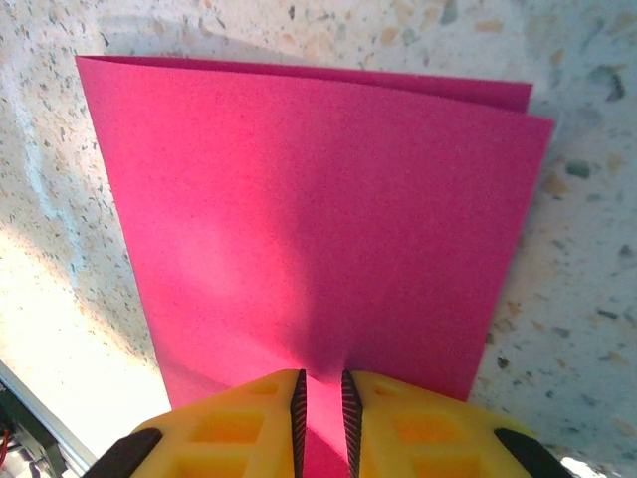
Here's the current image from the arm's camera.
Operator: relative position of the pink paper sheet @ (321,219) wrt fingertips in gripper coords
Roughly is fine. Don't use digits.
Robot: left: zero centimetres, then up: four centimetres, then forward: zero centimetres
